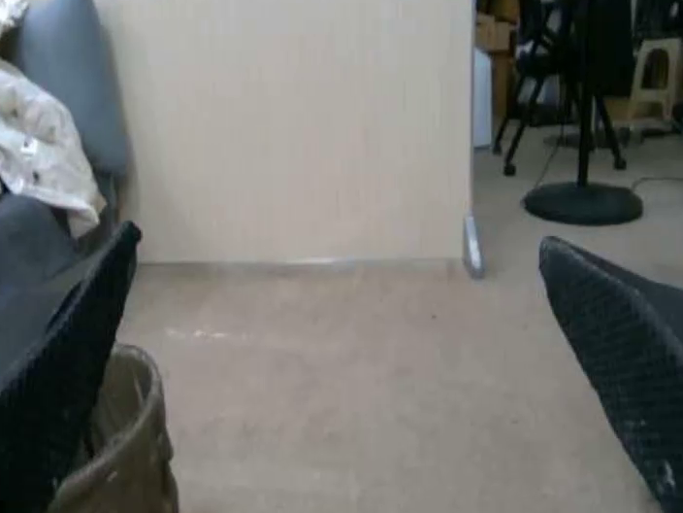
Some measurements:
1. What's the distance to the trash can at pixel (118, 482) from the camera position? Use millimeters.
~435mm
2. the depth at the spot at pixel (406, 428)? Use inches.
~34.5in
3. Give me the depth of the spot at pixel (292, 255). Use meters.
~1.575m
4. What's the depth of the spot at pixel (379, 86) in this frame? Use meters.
~1.435m
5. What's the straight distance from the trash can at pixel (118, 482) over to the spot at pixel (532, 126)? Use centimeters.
~342.1cm
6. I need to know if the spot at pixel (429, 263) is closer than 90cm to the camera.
no
